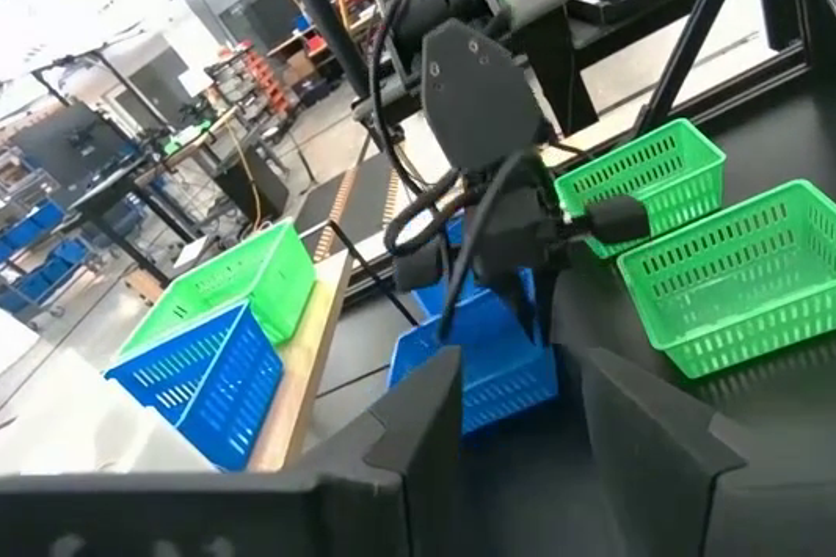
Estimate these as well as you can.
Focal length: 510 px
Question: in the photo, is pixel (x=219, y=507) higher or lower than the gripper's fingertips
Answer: Pixel (x=219, y=507) is lower in the photo.

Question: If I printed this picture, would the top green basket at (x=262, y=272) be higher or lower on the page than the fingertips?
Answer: In the picture, the top green basket at (x=262, y=272) appears higher than the fingertips.

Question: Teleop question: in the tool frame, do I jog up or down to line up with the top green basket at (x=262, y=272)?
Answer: It's down in the gripper's frame.

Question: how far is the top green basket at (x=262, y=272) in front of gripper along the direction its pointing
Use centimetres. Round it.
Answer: Still 27 cm.

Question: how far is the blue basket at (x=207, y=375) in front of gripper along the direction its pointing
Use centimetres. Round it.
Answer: Still 17 cm.

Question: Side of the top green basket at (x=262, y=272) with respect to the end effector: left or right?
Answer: I'd say left.

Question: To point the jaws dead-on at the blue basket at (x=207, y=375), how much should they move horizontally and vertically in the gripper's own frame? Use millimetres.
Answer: Go 172 mm to the left and 101 mm down.

